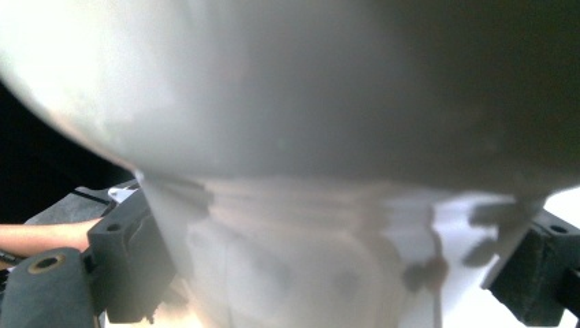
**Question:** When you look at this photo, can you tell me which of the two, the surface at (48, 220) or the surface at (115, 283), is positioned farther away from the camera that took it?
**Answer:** surface at (48, 220)

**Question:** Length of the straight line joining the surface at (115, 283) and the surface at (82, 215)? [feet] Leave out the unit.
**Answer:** 6.2

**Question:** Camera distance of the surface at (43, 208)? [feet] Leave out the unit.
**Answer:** 4.6

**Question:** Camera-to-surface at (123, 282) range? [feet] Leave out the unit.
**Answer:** 0.2

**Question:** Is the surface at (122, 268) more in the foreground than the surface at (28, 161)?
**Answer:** yep

